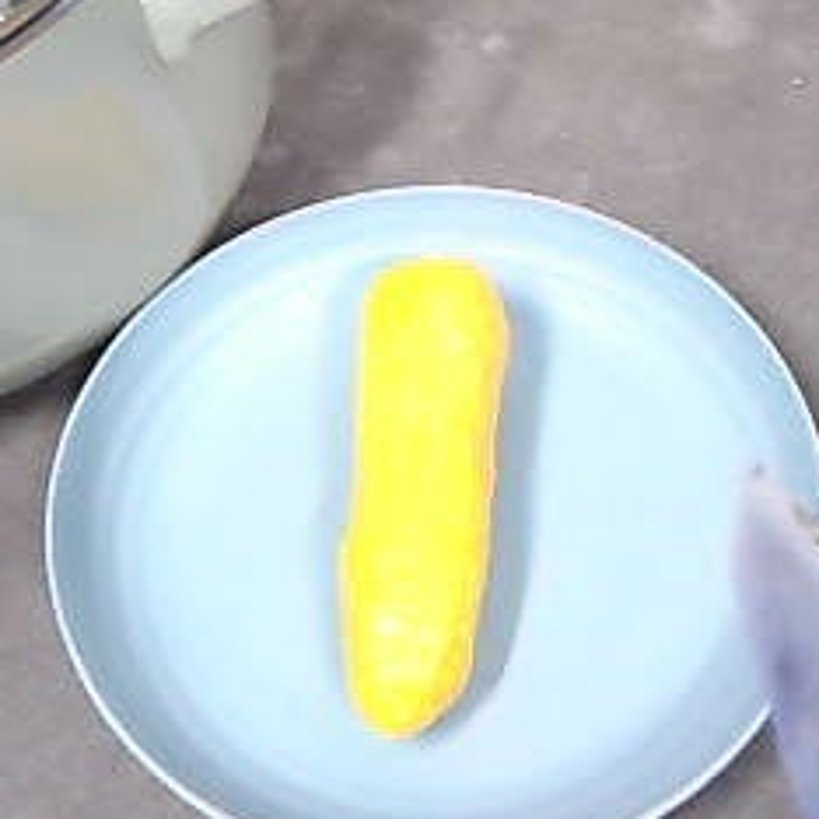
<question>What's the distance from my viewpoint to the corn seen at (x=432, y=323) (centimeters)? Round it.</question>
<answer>~42 cm</answer>
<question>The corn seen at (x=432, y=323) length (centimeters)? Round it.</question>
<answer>~13 cm</answer>
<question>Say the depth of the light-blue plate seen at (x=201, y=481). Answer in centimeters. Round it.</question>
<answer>~44 cm</answer>
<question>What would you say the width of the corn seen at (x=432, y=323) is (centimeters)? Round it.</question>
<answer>~3 cm</answer>
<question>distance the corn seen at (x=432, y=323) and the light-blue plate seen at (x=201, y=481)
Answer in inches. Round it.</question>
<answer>~3 in</answer>
